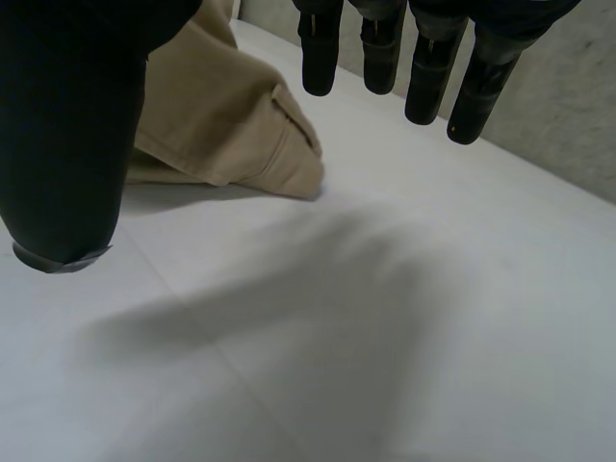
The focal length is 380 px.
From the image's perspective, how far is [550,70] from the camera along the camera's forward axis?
1.618 ft

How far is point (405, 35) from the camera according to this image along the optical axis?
613 mm

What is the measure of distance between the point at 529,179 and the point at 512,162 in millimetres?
53

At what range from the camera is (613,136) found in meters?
0.463

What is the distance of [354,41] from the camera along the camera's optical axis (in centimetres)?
68.1

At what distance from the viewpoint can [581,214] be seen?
0.395m

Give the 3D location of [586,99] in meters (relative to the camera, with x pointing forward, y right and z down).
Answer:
(0.474, 0.356, -0.162)

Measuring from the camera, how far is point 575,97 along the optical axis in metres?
0.481

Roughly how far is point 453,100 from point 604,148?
20.8cm

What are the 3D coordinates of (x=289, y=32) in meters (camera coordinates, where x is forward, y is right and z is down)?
(0.777, -0.032, -0.403)

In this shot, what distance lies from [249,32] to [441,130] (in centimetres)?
47.8

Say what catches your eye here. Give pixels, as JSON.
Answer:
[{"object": "cloth", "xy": [232, 125]}]

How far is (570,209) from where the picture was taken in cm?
39.6

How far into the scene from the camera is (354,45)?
68.2 centimetres
